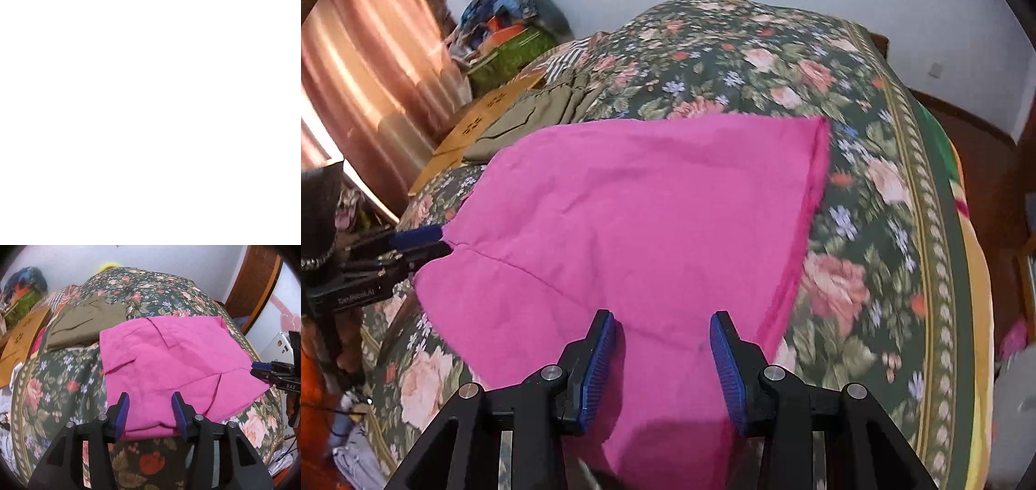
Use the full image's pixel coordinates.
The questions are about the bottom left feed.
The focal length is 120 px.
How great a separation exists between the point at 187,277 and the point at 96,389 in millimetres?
1885

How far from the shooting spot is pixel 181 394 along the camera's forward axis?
114 millimetres

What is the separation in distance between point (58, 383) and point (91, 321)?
0.518ft

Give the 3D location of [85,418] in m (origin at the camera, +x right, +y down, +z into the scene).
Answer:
(-0.099, 0.079, 0.143)

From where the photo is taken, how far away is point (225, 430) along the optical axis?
6.0cm

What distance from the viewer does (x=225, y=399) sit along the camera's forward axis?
0.107 m

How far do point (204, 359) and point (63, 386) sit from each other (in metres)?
0.216

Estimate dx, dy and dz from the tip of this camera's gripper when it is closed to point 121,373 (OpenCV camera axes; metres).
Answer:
(-0.036, -0.026, 0.008)

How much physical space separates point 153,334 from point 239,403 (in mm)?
151

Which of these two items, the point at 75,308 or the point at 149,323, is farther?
the point at 75,308

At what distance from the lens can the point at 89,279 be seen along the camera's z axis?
0.516 meters

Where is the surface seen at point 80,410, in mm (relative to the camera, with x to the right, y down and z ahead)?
(-111, 70, 149)

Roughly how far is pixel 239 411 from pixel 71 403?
0.233 meters

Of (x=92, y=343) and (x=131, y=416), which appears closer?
(x=131, y=416)

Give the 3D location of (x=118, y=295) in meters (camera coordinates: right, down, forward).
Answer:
(-0.131, -0.283, 0.389)

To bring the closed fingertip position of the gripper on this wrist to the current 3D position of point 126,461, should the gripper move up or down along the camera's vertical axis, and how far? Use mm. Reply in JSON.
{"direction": "down", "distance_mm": 70}

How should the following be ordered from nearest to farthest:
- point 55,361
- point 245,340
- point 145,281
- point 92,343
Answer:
point 55,361
point 92,343
point 245,340
point 145,281

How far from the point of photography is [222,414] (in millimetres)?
97

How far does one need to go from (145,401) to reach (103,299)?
1.118ft

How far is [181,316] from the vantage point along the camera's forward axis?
311mm

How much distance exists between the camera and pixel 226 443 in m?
0.052

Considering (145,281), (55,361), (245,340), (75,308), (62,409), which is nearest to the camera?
(62,409)

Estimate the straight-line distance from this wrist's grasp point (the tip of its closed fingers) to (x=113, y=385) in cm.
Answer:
4.6

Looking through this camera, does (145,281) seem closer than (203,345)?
No

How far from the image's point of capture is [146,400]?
0.112m

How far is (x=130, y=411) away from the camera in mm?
106

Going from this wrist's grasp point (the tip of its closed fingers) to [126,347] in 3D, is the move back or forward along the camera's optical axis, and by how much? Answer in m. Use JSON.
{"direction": "forward", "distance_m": 0.028}
